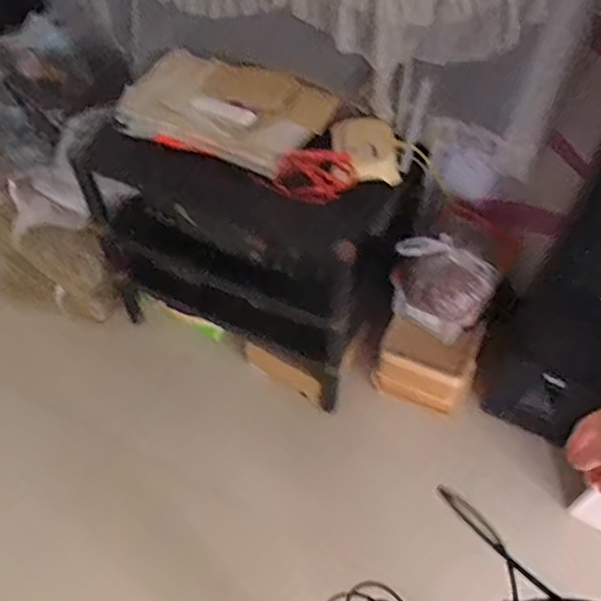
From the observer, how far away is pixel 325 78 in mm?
1251

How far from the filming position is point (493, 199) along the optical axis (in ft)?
4.586

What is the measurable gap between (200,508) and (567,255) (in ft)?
3.412

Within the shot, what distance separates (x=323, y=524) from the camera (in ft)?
4.436

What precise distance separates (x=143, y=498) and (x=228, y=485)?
19.4 centimetres

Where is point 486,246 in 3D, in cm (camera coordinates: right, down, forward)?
(45.8, -13.4, 146.9)

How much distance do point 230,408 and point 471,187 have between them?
826 millimetres

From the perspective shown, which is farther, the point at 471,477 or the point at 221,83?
the point at 471,477

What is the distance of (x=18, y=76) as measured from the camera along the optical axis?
1213 mm

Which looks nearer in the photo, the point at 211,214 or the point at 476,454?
the point at 211,214

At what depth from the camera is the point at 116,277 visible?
1.559m

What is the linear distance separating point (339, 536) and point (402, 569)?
151mm

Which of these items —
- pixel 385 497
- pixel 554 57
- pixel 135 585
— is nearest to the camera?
pixel 554 57

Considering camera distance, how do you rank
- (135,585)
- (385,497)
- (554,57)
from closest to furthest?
(554,57)
(135,585)
(385,497)

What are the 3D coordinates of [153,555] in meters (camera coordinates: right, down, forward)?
(-0.312, 0.541, 1.267)

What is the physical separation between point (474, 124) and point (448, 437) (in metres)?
0.744

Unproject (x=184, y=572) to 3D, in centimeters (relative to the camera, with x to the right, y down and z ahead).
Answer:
(-24.4, 57.0, 125.2)

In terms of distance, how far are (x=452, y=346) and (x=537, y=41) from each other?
663 millimetres

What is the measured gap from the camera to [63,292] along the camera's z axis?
5.402ft

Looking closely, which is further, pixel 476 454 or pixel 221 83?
pixel 476 454

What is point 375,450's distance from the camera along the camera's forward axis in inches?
57.45

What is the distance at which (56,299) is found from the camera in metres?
1.671

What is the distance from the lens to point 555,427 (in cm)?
142.6
